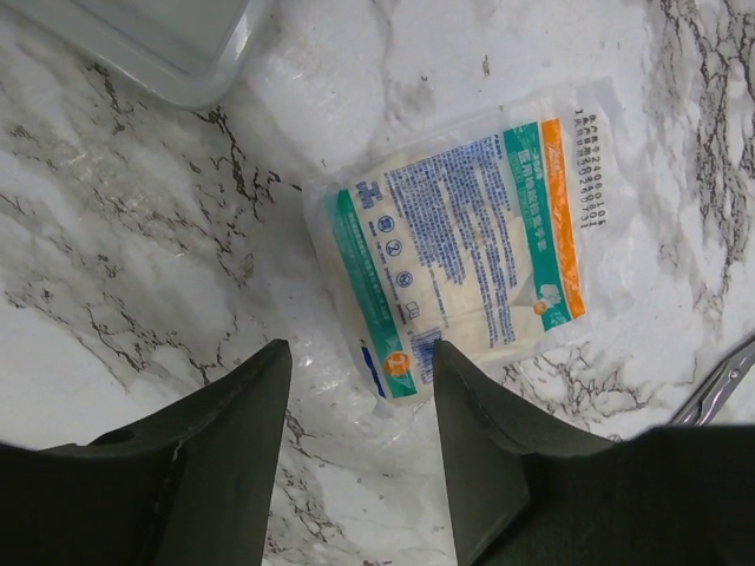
Query: Sideways distance, fingertips to the packet at x=480, y=238 (cm)? No need to be exact. Digits only. Count left as positive.
Result: -4
Query: Is the scissors at x=711, y=395 leftward or rightward of the gripper?
Result: right
Query: How much farther forward along the tool axis is the packet at x=480, y=238 than the fingertips (cm)? No need to be exact. Digits only.
Result: 4
